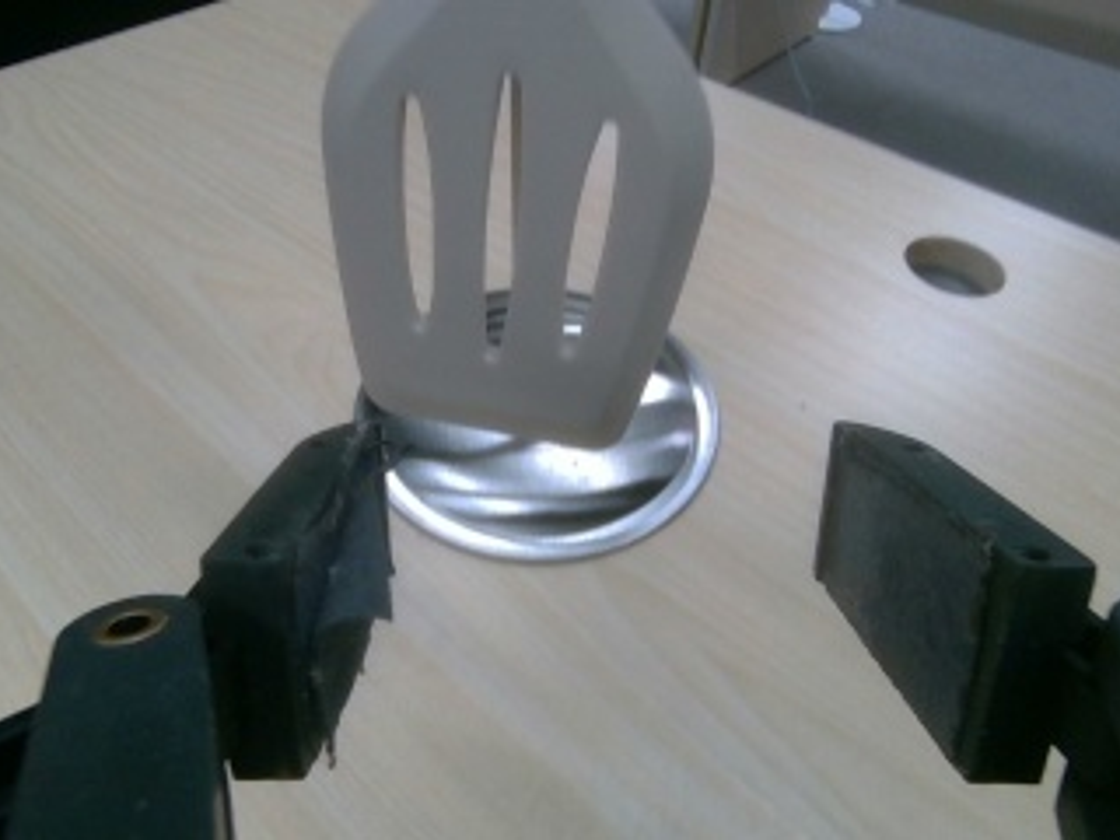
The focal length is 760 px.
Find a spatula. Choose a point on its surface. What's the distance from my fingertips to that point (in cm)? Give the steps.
Where the fingertips would meet: at (594, 464), depth: about 11.2 cm
Spatula: at (589, 61), depth: about 13.3 cm
Ahead = object depth - fingertip depth = 13.3 - 11.2 = 2.1 cm
Right of the fingertips: about 0.1 cm
Down from the fingertips: about -6.9 cm
Straight-line distance = sqrt(ahead^2 + right^2 + down^2) = sqrt(2.1^2 + 0.1^2 + (-6.9)^2) = 7.2 cm
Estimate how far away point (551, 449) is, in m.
0.292
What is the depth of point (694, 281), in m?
0.368
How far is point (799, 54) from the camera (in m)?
2.046
